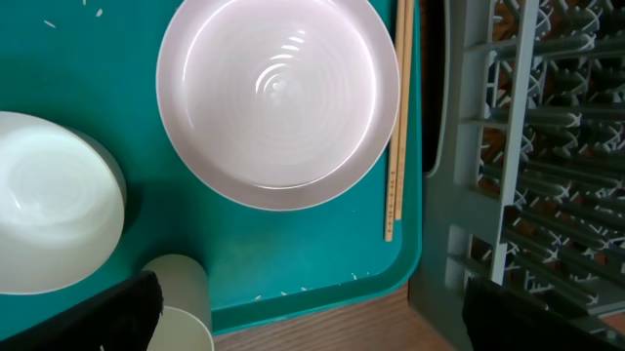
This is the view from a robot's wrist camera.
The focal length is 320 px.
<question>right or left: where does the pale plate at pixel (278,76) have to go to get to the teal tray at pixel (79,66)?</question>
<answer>left</answer>
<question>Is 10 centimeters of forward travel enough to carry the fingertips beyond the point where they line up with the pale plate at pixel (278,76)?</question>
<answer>no</answer>
